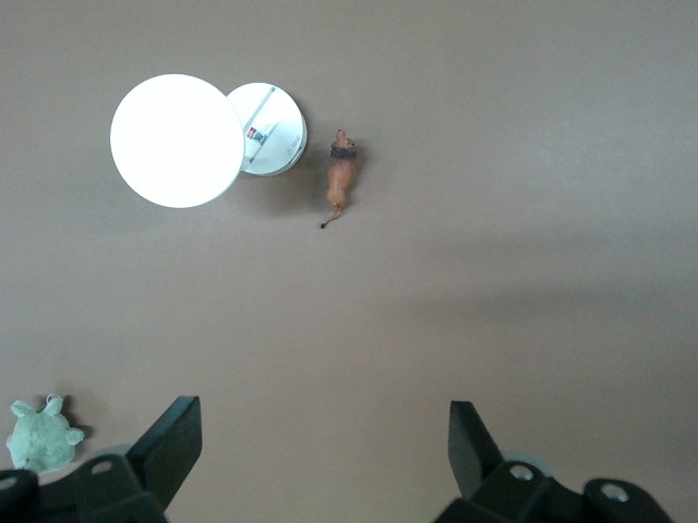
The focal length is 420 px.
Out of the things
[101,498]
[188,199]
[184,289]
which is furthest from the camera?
[184,289]

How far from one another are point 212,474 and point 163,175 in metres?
0.501

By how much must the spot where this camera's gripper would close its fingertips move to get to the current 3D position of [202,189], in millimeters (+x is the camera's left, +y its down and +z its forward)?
(124, -131, 212)

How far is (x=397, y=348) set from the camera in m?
0.623

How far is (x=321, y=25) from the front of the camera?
564mm

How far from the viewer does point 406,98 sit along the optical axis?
1.887 feet

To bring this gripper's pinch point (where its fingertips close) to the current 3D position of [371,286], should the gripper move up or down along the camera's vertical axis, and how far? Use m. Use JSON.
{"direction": "up", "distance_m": 0.034}

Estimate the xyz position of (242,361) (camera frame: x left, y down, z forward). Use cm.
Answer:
(16.4, 14.2, 63.2)

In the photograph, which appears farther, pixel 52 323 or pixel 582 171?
pixel 52 323

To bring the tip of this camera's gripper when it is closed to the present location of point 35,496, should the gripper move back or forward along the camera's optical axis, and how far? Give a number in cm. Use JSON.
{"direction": "back", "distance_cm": 6.3}

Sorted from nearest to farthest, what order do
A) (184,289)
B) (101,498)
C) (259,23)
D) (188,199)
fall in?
(101,498)
(188,199)
(259,23)
(184,289)

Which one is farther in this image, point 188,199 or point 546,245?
point 546,245

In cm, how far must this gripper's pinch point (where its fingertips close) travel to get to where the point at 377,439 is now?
52.3

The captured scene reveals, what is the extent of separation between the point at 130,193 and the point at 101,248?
0.307ft

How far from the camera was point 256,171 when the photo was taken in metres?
0.561

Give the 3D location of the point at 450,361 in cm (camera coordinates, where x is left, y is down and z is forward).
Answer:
(-14.6, 14.0, 62.4)

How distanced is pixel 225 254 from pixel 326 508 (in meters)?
0.427

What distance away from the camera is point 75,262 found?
61.7 cm

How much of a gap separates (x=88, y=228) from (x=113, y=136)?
0.995 ft

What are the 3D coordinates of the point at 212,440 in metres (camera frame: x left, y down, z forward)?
(0.217, 0.271, 0.651)

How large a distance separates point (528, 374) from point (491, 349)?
0.225ft

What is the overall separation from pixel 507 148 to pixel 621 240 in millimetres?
209

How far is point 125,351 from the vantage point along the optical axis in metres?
0.635

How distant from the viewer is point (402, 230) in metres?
0.600

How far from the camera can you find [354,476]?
2.144ft

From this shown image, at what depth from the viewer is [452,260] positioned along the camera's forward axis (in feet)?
1.981

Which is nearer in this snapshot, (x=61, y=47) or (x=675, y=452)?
(x=61, y=47)
